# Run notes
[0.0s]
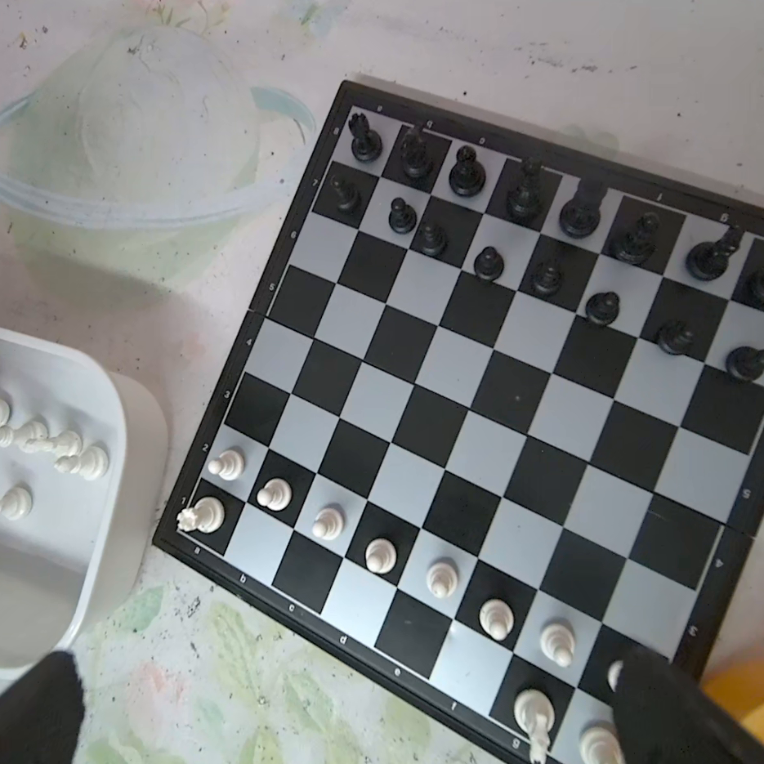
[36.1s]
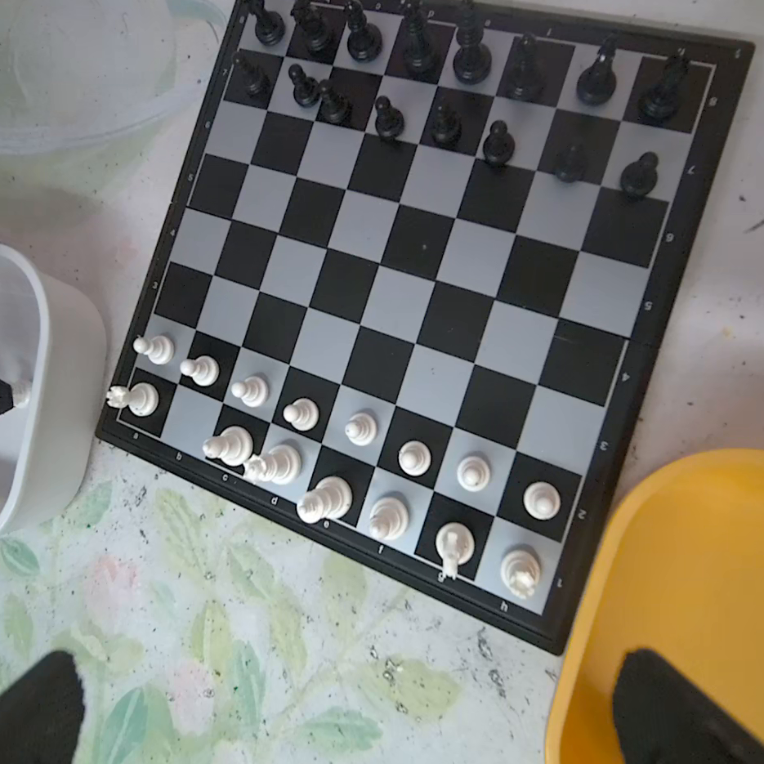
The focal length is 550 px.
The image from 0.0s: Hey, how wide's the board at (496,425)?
28.1 centimetres.
